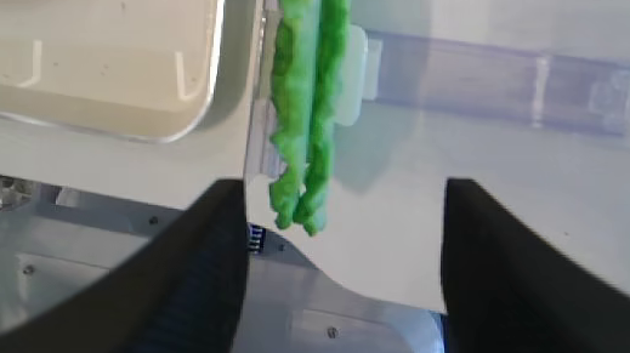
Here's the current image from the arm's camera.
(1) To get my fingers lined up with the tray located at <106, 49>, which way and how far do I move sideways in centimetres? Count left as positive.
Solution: 11.7
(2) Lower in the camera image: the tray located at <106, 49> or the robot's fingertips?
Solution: the robot's fingertips
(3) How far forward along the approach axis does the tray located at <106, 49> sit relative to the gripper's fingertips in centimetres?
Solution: 17.8
